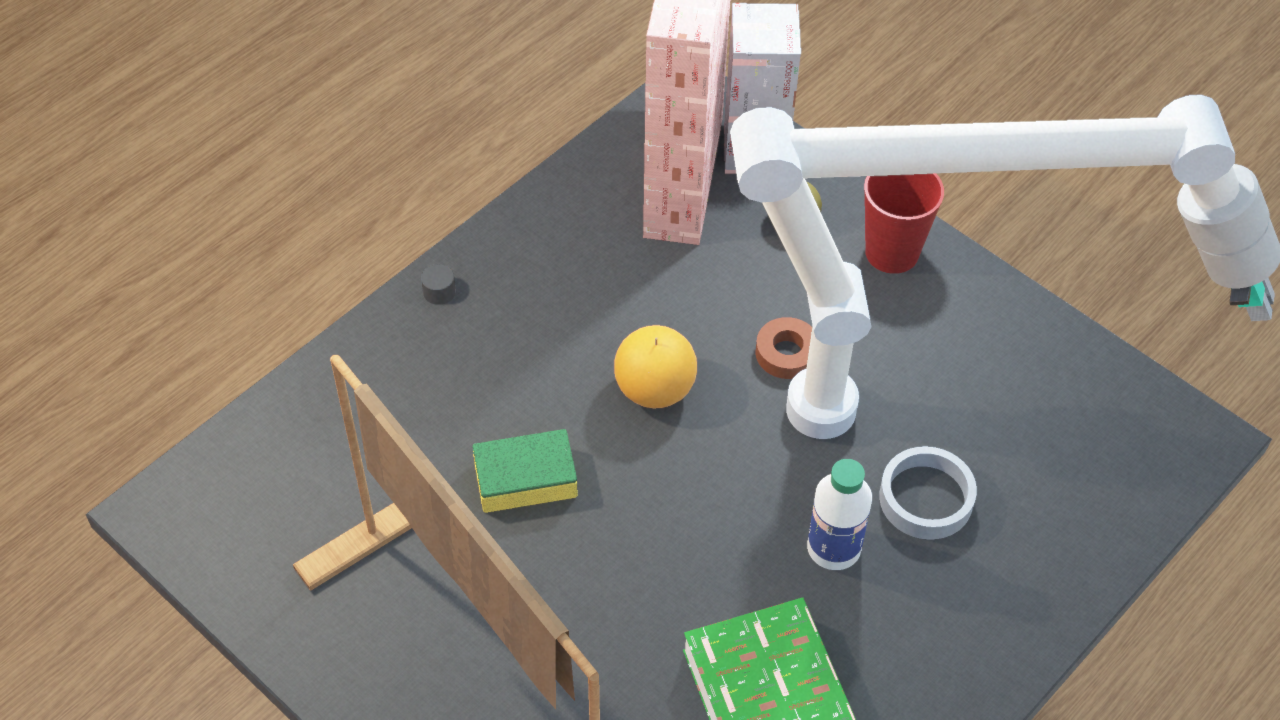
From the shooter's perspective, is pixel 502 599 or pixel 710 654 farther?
pixel 710 654

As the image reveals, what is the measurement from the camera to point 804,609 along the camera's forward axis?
1.699 metres

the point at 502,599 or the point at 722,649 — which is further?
the point at 722,649

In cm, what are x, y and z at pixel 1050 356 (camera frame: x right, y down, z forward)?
(42.7, -0.4, 191.3)

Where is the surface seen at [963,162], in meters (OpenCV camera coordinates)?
(0.275, -0.168, 1.566)

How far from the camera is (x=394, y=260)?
281.8cm

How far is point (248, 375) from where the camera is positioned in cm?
269.1

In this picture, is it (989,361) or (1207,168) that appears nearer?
(1207,168)

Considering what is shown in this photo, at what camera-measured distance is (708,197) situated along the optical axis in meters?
2.036

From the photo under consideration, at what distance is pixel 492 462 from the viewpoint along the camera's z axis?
1791 millimetres

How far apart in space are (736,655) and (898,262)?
50.5 centimetres

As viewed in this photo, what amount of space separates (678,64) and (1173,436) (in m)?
0.624

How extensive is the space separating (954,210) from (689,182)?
1.069 m

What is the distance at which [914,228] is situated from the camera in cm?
190.0

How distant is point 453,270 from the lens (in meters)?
1.973

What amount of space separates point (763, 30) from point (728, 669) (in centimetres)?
67.8

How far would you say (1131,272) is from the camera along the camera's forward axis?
9.244ft
